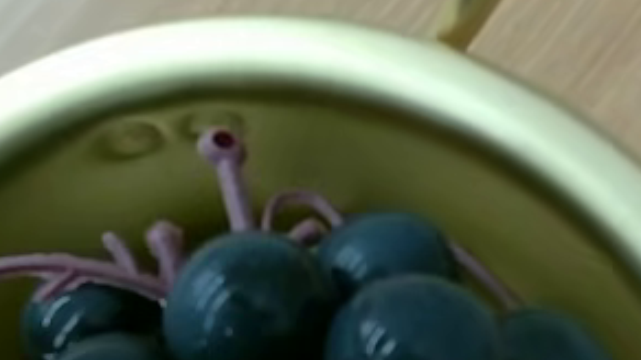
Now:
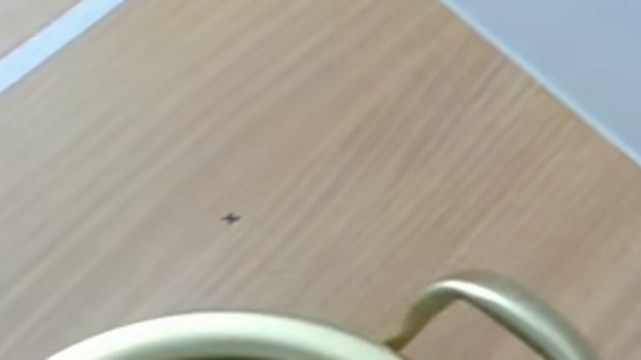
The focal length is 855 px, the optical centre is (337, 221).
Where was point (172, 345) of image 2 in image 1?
[105, 78]
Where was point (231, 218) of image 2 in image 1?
out of view
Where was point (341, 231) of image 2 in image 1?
out of view
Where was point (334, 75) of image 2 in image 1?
out of view
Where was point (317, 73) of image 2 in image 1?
out of view
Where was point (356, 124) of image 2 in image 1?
out of view
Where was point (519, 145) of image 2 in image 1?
out of view
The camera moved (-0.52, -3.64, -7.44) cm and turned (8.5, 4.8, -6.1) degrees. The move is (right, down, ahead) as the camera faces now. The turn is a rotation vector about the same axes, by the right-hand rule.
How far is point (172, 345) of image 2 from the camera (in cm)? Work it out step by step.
Same point in image 1: (105, 78)
Lens distortion: small
With the camera's turn undone = (105, 78) rotated by (-8.5, -4.8, 6.1) degrees = (41, 176)
Disparity in y = 176 - 345 = -169 px
Pixels from centre = 176 - 221 = -45 px
Depth = (focal length × move down - pixels from centre × move ahead) / disparity = (855 × (-3.64) - (-45) × (-7.44)) / (-169) = (-3112.2 - 334.8) / (-169) = -3447 / (-169) = 20.4 cm
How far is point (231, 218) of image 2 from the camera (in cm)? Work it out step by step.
Same point in image 1: out of view, so can't triangulate
Depth ≈ 29.6 cm
